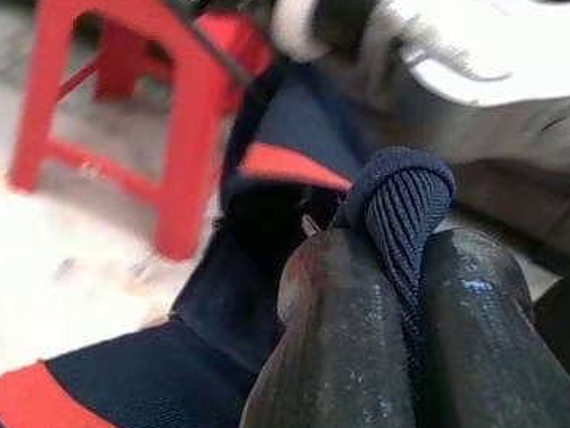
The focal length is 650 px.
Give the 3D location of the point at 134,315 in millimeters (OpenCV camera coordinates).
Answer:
(-230, 158, 1025)

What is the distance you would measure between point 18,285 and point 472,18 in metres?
0.919

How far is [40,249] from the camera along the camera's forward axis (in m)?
1.059

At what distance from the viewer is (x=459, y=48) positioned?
237 millimetres

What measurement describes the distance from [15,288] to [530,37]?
3.047 ft

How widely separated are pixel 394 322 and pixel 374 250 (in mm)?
14

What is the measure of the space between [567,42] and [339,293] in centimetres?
20.5

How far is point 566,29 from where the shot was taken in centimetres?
23.5

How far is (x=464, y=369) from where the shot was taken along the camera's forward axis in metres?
0.060

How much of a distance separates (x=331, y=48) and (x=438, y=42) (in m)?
0.046

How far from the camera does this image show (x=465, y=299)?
68mm

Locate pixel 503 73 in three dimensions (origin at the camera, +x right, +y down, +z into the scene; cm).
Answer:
(8.1, -5.2, 23.5)

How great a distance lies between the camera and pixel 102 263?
1.072 m

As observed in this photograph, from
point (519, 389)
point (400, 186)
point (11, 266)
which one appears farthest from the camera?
point (11, 266)

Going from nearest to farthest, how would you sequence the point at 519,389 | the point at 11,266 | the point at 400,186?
1. the point at 519,389
2. the point at 400,186
3. the point at 11,266

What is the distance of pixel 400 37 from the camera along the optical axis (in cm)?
24.5

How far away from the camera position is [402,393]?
0.195 ft

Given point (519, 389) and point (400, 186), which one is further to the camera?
point (400, 186)

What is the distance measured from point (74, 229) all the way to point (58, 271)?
8.6 centimetres

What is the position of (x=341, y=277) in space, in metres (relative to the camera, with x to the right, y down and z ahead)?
(0.006, 0.007, 0.072)

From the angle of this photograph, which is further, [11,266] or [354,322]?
[11,266]

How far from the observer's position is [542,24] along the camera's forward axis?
0.236 metres
